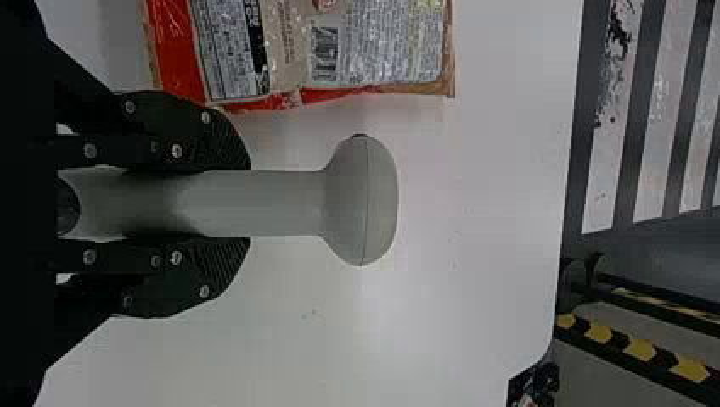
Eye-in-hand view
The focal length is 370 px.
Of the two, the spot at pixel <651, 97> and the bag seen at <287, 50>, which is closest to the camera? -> the bag seen at <287, 50>
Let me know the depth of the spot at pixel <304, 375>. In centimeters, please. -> roughly 30.2 cm
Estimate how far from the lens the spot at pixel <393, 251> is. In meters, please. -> roughly 0.335 m
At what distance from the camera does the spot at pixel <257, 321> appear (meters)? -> roughly 0.271 m
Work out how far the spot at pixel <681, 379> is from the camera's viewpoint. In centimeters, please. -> roughly 107.3 cm
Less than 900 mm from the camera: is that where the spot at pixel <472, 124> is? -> yes
